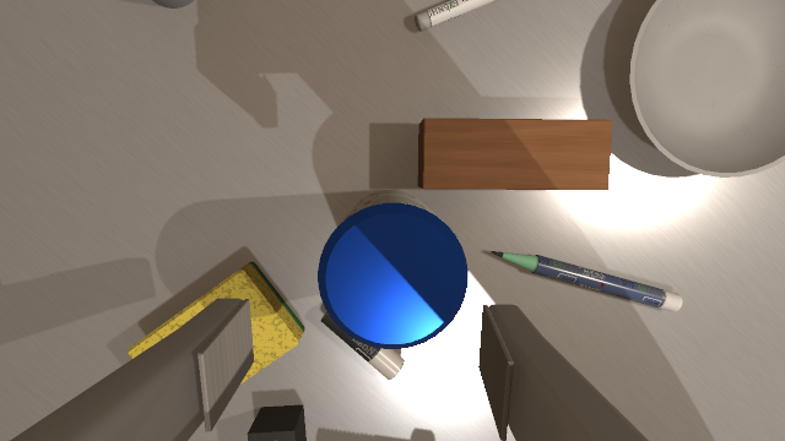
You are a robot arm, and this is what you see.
<question>nearest to the jaws — the block at x=514, y=153 or the marker at x=447, y=12?</question>
<answer>The block</answer>
<question>nearest to the jaws — the marker at x=595, y=281 or the spot at pixel x=3, y=262?</question>
<answer>The marker at x=595, y=281</answer>
<question>nearest to the jaws — the battery at x=375, y=357 or the spot at pixel x=188, y=101?</question>
<answer>The battery at x=375, y=357</answer>
<question>nearest to the jaws — the can at x=393, y=272 or the bowl at x=713, y=83?</question>
<answer>The can</answer>
<question>Find the offset of the block at x=279, y=424 from the fingertip point, expressed in the gripper frame.</question>
<answer>7.4 centimetres left / 14.5 centimetres down / 13.6 centimetres forward</answer>
